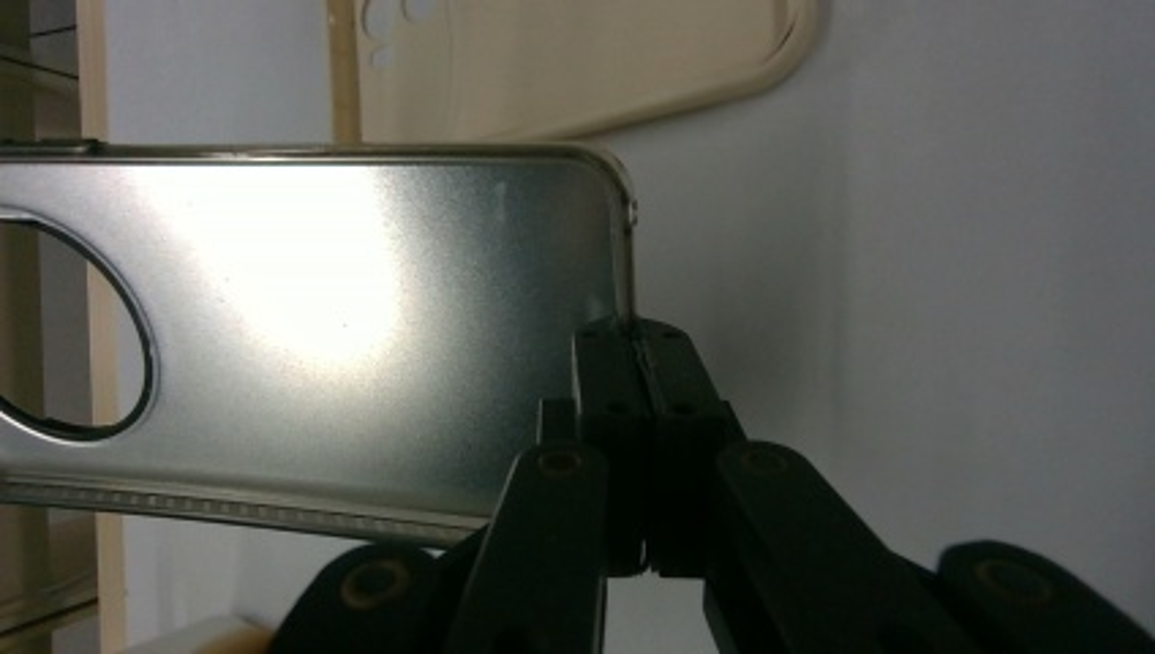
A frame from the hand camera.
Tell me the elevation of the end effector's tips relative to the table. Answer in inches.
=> 2.0 inches.
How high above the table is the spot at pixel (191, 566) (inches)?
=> 0.0 inches.
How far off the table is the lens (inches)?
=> 5.9 inches.
